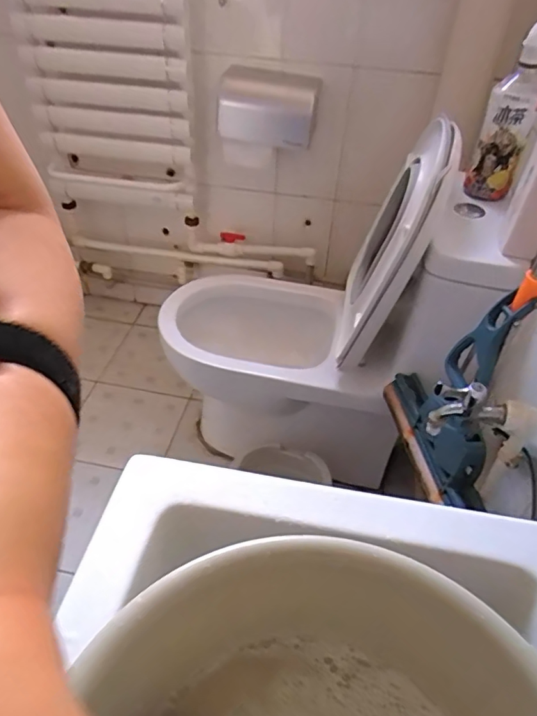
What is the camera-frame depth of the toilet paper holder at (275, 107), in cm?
131.4
